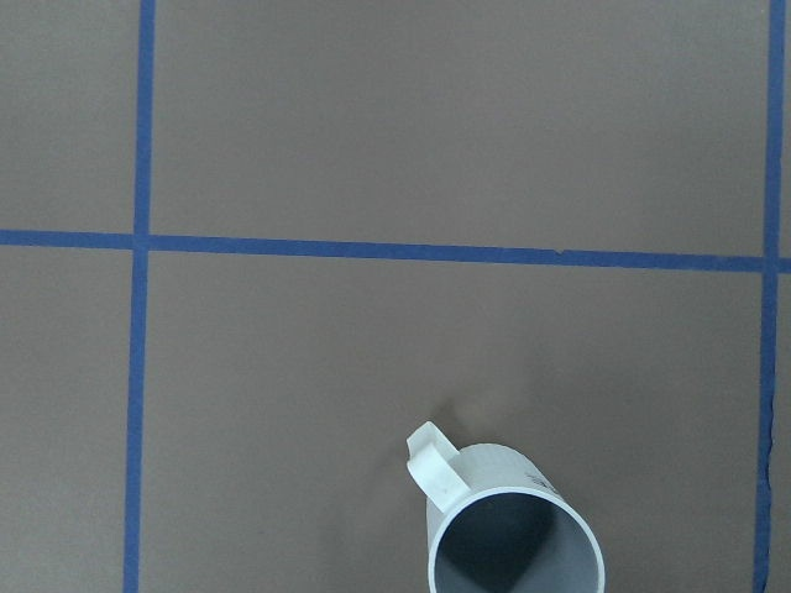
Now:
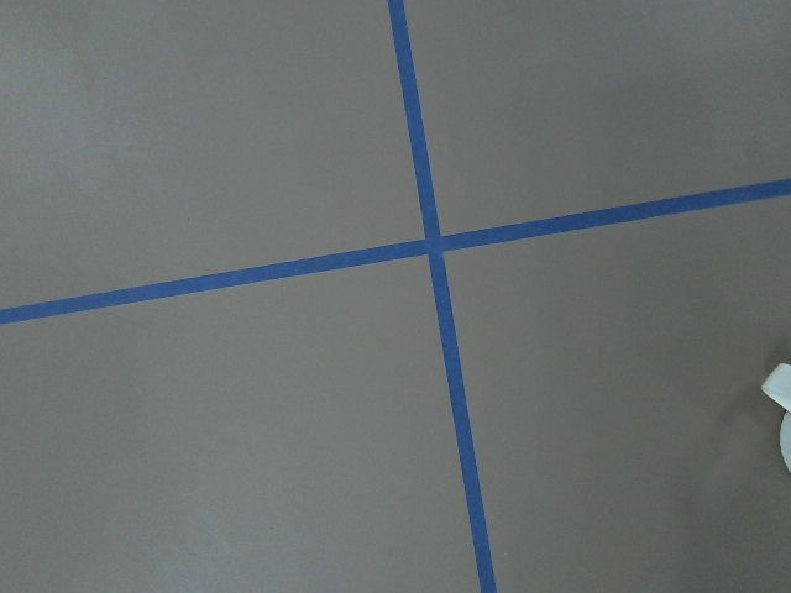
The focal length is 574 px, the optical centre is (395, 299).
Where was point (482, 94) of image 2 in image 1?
[216, 105]
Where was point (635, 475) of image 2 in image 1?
[289, 500]
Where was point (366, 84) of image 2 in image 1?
[106, 71]
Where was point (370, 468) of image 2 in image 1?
[37, 449]
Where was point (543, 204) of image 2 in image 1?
[252, 223]
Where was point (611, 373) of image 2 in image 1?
[284, 399]
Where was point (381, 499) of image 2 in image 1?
[43, 481]
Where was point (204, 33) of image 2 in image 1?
out of view
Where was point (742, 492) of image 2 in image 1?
[385, 534]
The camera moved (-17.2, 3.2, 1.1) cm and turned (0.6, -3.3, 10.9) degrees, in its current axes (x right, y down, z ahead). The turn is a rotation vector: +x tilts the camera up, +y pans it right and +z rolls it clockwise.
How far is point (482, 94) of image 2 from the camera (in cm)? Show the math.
Match in image 1: (216, 105)
Lens distortion: small
Corrected for the turn = (216, 105) rotated by (-0.6, 3.3, -10.9) degrees = (220, 148)
Disparity in x = 220 − 482 = -262 px
Pixels from centre = 220 − 395 = -175 px
Depth = (focal length × move right − pixels from centre × move ahead) ÷ disparity = (574 × (-17.2) − (-175) × 1.1) ÷ (-262) = (-9872.8 − (-192.5)) ÷ (-262) = -9680.3 ÷ (-262) = 36.9 cm
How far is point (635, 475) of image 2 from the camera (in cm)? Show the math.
Match in image 1: (289, 500)
Lens distortion: small
Corrected for the turn = (289, 500) rotated by (-0.6, 3.3, -10.9) degrees = (363, 519)
Disparity in x = 363 − 635 = -272 px
Pixels from centre = 363 − 395 = -32 px
Depth = (focal length × move right − pixels from centre × move ahead) ÷ disparity = (574 × (-17.2) − (-32) × 1.1) ÷ (-272) = (-9872.8 − (-35.2)) ÷ (-272) = -9837.6 ÷ (-272) = 36.2 cm
